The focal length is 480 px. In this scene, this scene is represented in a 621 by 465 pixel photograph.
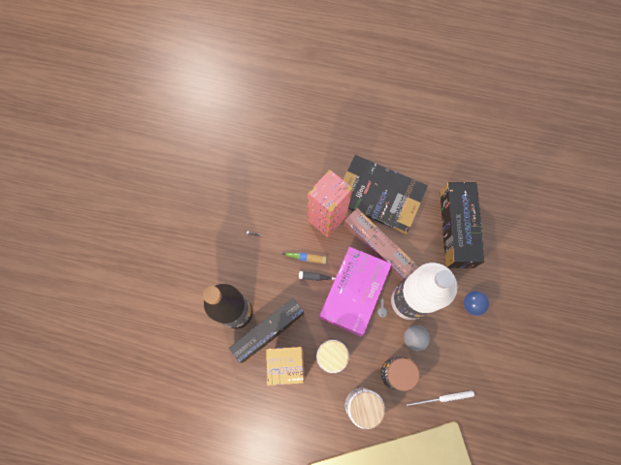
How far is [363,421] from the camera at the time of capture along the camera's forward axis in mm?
960

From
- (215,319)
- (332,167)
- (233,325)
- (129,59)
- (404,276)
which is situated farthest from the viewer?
(129,59)

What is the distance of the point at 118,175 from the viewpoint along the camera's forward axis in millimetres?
1224

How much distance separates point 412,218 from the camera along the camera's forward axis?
1181mm

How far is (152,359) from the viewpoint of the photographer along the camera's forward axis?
3.626ft

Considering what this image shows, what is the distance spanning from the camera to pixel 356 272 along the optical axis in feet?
3.627

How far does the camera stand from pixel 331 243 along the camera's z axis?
46.34 inches

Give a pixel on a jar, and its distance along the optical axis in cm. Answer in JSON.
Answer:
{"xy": [332, 356], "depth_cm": 96.2}

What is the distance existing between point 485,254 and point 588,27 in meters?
0.731

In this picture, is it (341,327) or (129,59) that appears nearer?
(341,327)

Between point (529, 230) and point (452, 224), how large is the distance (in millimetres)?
221

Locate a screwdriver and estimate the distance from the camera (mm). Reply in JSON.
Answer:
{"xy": [448, 397], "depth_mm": 1072}

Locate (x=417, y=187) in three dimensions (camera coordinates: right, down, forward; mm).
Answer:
(267, -112, 1202)

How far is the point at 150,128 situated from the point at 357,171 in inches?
21.61

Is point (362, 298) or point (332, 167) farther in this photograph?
point (332, 167)

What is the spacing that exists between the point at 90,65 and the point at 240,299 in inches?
32.47

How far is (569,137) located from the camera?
1251mm

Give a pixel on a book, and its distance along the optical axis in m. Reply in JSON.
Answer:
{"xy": [383, 194], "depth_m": 1.197}

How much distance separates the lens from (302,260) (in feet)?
3.785

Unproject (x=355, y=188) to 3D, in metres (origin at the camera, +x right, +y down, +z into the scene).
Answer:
(0.112, -0.110, 1.201)
